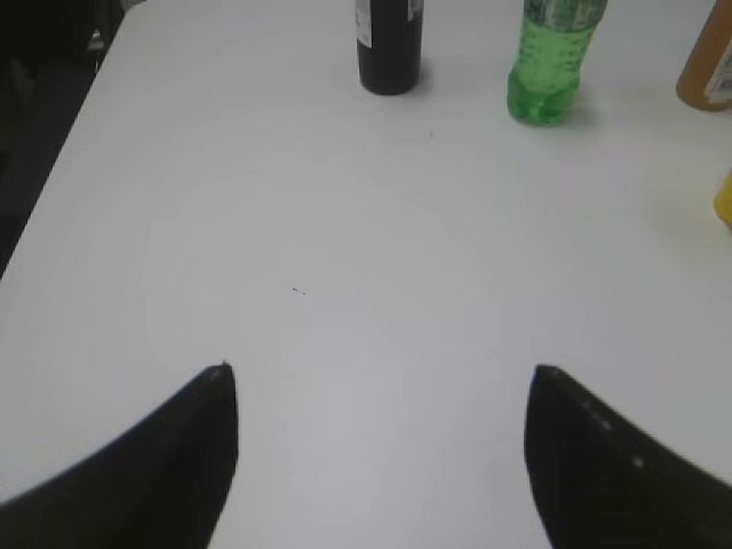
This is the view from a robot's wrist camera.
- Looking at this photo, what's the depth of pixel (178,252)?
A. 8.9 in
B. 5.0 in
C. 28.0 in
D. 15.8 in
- D
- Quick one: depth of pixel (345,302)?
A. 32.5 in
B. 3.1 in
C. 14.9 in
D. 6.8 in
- C
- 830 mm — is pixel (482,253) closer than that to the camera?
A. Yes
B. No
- A
